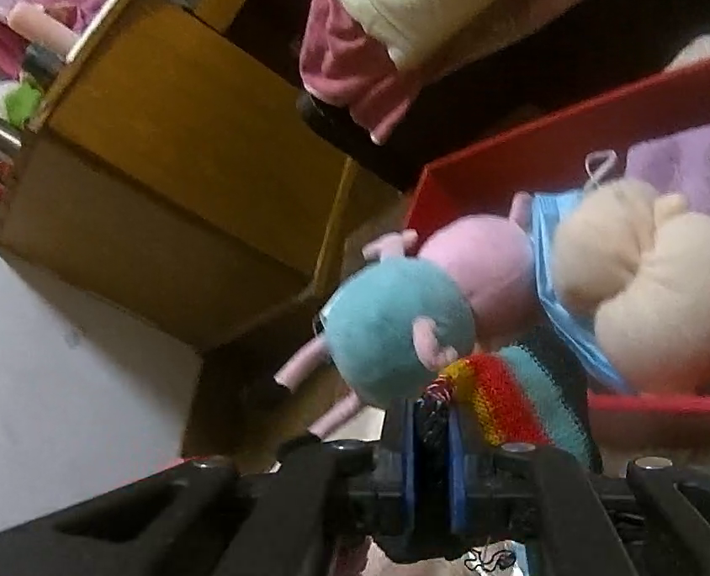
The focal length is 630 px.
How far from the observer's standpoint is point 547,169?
1.347 feet

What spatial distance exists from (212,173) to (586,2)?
0.65 meters

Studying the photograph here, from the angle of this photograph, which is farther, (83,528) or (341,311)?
(341,311)

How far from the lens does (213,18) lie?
3.381 feet

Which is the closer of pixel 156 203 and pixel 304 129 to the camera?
pixel 156 203

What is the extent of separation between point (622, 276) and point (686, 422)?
0.07 meters

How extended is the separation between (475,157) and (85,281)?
98.1 centimetres

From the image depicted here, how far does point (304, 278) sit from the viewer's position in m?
1.02

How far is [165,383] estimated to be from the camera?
1276mm

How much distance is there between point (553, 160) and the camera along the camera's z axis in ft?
1.31

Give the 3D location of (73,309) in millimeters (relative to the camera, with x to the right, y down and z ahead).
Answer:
(-576, 47, 1192)

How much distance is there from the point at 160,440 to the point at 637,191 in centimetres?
115.9

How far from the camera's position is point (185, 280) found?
108.7 centimetres

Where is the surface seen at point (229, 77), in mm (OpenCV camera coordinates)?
(-221, -357, 1022)

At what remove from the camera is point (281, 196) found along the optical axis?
3.360 ft

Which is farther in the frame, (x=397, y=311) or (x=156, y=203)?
(x=156, y=203)

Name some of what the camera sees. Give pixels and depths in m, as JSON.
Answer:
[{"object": "cream plush", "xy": [662, 283], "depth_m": 0.238}, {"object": "folded purple cloth", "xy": [696, 166], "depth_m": 0.279}]

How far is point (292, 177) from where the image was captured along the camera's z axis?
105.0 centimetres
